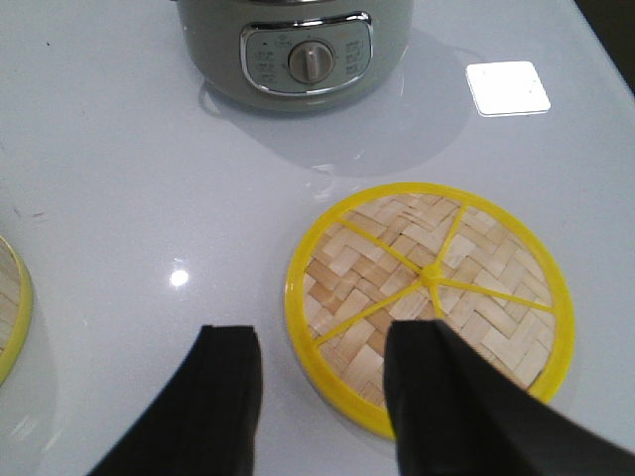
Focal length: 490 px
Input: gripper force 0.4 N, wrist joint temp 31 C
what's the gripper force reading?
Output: The gripper force is 0.4 N.
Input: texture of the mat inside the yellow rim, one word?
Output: woven
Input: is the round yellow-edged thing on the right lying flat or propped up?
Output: It's lying flat on the table.
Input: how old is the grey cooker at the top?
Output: can't tell from a photo
Input: What's the 3D distance the spot at pixel [153, 319] to the electric pot at [298, 49], in m?
Output: 0.261
